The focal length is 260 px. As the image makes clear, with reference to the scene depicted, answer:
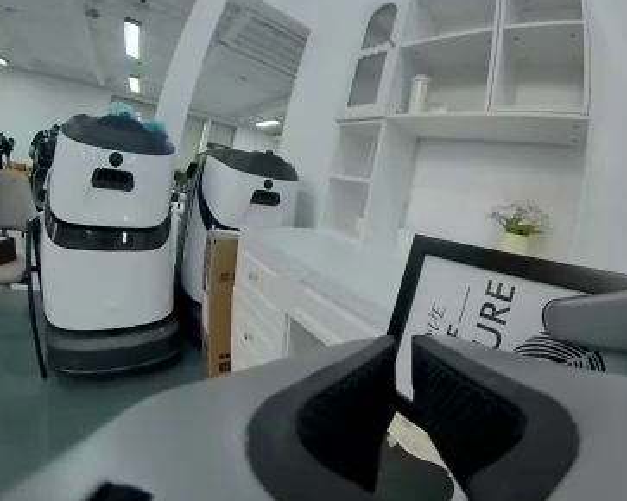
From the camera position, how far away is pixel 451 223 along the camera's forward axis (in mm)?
920

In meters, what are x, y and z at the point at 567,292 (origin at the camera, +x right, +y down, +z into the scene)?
(0.141, 0.031, 0.103)

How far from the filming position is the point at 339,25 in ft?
5.156

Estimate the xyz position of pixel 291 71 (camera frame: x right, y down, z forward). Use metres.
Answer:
(-0.468, -2.540, 3.355)

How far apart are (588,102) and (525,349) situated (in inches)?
27.94

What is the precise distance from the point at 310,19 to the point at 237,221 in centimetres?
200.1

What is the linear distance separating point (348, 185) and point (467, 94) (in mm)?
681

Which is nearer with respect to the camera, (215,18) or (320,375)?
(320,375)

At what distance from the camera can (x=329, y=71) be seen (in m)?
1.634

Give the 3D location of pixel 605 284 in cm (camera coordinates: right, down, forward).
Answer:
(15.1, 2.6, 8.4)

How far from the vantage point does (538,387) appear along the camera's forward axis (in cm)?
5.2

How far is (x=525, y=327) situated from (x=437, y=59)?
1.108 metres

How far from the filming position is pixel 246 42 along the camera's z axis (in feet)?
9.048

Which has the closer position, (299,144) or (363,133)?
(363,133)

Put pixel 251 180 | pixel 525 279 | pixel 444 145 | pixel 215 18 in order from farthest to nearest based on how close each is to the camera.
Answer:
pixel 215 18 > pixel 251 180 > pixel 444 145 > pixel 525 279

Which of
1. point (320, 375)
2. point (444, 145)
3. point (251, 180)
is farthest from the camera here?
point (251, 180)

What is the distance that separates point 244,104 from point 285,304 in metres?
5.695

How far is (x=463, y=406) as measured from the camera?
0.071 m

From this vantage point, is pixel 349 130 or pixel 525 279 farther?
pixel 349 130

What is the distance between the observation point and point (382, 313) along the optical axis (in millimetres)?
467

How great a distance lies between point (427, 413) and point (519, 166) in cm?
95.3

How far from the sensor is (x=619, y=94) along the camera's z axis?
322 millimetres

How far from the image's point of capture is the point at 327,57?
5.467ft
